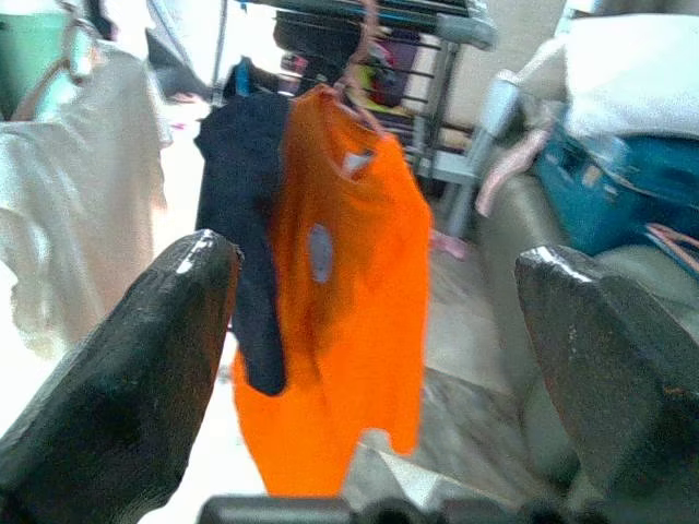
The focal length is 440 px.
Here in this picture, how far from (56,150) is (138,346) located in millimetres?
495

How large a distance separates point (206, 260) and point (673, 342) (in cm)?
7.5

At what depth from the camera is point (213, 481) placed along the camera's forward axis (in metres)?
0.845

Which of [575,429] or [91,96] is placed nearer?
[575,429]

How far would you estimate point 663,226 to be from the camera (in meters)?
0.828

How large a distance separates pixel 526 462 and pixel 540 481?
1.77 inches

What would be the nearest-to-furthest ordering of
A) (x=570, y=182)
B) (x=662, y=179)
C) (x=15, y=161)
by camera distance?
(x=15, y=161)
(x=662, y=179)
(x=570, y=182)

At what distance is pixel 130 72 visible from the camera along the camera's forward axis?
2.019 ft

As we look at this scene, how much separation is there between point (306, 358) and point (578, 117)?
0.684 metres

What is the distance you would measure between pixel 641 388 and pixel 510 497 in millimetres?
988

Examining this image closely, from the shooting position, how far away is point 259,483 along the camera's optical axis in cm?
85.4

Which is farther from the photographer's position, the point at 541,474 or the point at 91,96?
the point at 541,474

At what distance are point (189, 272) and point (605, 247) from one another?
97.8 cm

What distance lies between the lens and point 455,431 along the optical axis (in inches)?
39.65

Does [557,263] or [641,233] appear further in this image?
[641,233]

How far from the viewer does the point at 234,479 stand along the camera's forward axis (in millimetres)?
854

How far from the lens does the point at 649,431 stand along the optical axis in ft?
0.201

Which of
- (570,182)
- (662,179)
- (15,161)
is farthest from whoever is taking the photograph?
(570,182)

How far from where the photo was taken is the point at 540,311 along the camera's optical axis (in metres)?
0.091

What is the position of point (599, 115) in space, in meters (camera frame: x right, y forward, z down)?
(0.453, 0.806, -0.260)

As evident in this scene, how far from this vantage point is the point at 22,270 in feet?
1.416

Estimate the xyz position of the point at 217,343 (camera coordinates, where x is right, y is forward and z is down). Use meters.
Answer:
(-0.026, 0.085, 0.017)

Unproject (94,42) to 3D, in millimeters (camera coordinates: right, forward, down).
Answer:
(-307, 528, -258)
